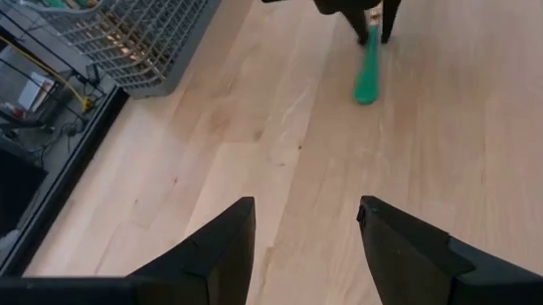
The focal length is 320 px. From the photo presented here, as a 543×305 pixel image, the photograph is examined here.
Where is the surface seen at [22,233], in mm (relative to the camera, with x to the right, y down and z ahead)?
(-294, 96, 379)

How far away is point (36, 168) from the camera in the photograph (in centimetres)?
206.7

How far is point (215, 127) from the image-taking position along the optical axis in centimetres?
35.7

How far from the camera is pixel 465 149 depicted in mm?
227

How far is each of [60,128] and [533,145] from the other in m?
2.78

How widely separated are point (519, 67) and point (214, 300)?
0.29m

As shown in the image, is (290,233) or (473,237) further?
(290,233)

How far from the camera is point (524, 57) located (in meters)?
0.24

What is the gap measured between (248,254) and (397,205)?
16.7 centimetres

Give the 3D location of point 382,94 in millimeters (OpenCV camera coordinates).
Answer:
(98, -51, 284)

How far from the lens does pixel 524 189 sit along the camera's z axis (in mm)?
198

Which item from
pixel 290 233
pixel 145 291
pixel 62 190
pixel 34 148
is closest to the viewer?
pixel 145 291

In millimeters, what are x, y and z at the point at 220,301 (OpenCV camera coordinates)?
(-11, 31, 66)

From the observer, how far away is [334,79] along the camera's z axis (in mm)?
318

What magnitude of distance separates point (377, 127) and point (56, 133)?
267.6 centimetres

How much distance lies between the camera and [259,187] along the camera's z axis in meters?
0.29

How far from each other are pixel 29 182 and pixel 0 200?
0.18 m

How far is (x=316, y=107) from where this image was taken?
1.013ft

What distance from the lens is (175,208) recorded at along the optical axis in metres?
0.32

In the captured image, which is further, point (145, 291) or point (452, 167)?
point (452, 167)

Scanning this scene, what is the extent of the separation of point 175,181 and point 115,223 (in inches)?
3.16

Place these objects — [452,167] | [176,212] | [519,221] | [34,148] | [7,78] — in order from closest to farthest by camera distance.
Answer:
1. [519,221]
2. [452,167]
3. [176,212]
4. [34,148]
5. [7,78]

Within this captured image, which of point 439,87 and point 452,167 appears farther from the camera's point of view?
point 439,87
